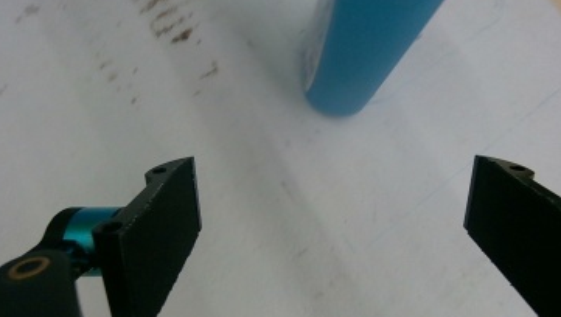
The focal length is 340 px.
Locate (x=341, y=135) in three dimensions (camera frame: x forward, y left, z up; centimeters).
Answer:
(23.1, -4.2, 1.6)

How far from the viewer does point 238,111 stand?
23.2 cm

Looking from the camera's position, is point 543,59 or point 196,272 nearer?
point 196,272

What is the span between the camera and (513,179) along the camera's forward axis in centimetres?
7.7

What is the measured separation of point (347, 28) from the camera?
145mm

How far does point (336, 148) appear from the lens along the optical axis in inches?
9.05

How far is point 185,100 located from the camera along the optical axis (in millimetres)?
232

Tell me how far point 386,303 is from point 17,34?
304 millimetres

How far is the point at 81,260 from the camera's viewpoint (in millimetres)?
70

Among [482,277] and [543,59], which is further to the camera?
[543,59]

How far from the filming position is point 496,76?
0.244 meters

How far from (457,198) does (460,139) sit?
42 mm

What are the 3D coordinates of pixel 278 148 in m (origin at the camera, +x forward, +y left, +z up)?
(0.228, 0.001, 0.007)

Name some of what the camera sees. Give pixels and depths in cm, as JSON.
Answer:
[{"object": "bottle", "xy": [372, 38], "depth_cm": 14.4}, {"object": "smudges", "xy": [160, 14], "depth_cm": 24.2}]

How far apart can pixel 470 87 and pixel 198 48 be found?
0.654 ft

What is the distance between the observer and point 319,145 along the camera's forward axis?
0.754 feet

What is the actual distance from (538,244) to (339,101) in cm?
15.0
